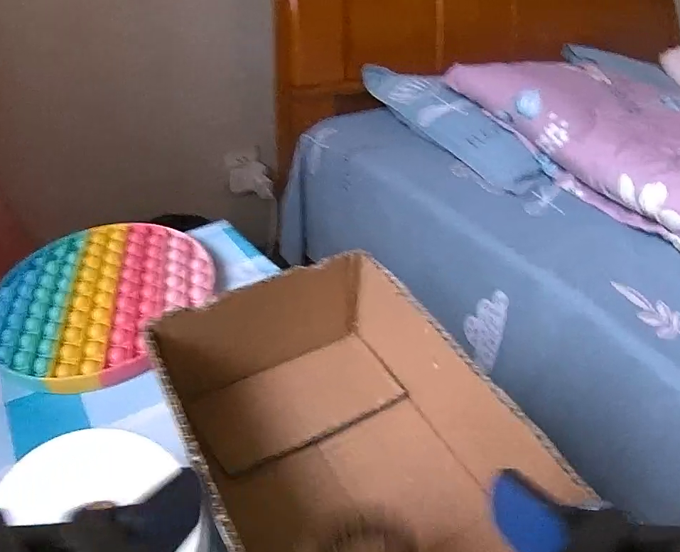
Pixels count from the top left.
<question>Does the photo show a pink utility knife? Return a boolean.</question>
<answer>False</answer>
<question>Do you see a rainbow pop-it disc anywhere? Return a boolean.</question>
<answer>True</answer>
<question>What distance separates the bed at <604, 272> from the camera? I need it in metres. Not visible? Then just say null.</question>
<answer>0.65 m</answer>
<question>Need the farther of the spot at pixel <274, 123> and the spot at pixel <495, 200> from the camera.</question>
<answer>The spot at pixel <274, 123></answer>
